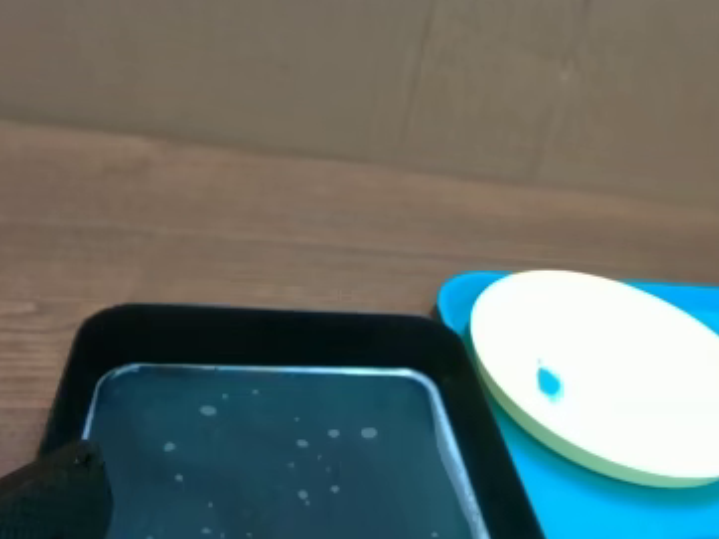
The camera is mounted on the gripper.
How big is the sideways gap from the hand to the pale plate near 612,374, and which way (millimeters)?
right: 120 mm
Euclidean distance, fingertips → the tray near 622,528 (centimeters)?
25.5 cm
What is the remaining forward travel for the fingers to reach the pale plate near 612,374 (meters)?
0.263 m
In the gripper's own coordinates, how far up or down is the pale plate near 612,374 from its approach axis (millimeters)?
down: 180 mm
